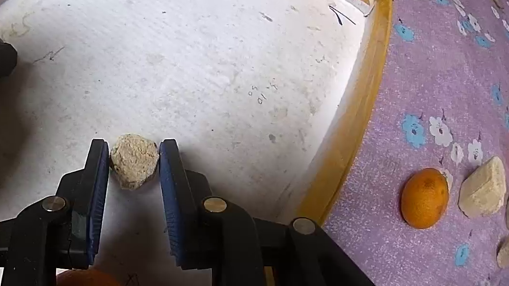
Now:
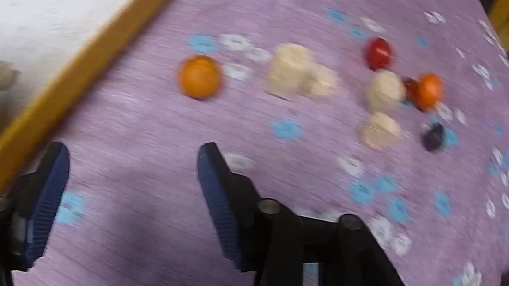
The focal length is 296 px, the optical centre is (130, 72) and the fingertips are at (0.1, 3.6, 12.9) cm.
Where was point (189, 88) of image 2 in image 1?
[418, 217]
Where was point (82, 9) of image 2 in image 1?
[257, 39]
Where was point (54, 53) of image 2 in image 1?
[227, 126]
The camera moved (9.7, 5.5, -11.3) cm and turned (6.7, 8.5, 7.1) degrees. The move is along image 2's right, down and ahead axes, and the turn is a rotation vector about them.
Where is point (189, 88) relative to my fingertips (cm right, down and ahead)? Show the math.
Match in image 1: (418, 217)
Lens distortion: too large to triangulate
Depth by eye: about 20.3 cm
Right of the camera = (x - centre x) * depth / focal length = (189 - 130) * 20.3 / 296 = 4.0 cm
Down from the camera = (y - centre y) * depth / focal length = (88 - 72) * 20.3 / 296 = 1.1 cm
From the fingertips = (right, down, depth) - fingertips = (4.0, 1.1, 20.3) - (0.1, 3.6, 12.9) = (3.9, -2.5, 7.4) cm
If I closed now, would that point be between the fingertips? no
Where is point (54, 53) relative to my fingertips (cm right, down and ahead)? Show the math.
Match in image 1: (227, 126)
Lens distortion: small
With the camera's turn undone = (227, 126) rotated by (-6.7, -8.5, -7.1) degrees = (190, 150)
Disparity in x = 190 - 54 = 136 px
Pixels from centre = 190 - 130 = 60 px
Depth = (focal length * move right - pixels from centre * move ahead) / disparity = (296 * 9.7 - 60 * (-11.3)) / 136 = (2871.2 - (-678)) / 136 = 3549.2 / 136 = 26.1 cm
Right of the camera: about -6.9 cm
Down from the camera: about -1.7 cm
From the fingertips = (right, down, depth) - fingertips = (-6.9, -1.7, 26.1) - (0.1, 3.6, 12.9) = (-7.0, -5.3, 13.2) cm
If I closed now, would that point be between the fingertips? no
